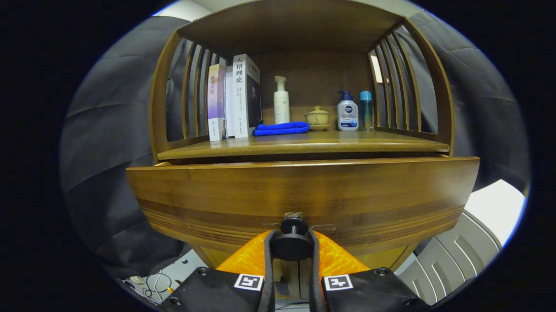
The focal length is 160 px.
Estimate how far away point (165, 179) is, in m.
0.153
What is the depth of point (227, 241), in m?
0.172
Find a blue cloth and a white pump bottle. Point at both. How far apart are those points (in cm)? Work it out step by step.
Blue cloth: pixel (297, 127), depth ≈ 38.8 cm
White pump bottle: pixel (282, 96), depth ≈ 40.6 cm
Offset in the image plane ≈ 12.2 cm
Depth offset = 40.6 - 38.8 = 1.8 cm
Straight-line distance = √(offset in the image plane² + depth offset²) = √(12.2² + 1.8²) = 12.3 cm
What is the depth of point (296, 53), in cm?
43.6
